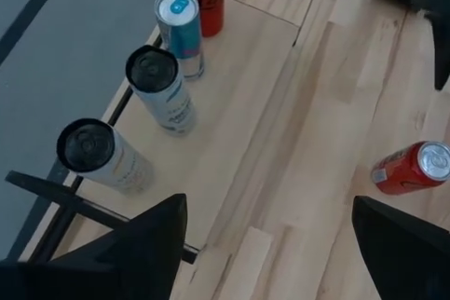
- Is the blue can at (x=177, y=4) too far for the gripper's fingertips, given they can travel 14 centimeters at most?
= yes
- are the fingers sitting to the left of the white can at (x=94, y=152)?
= no
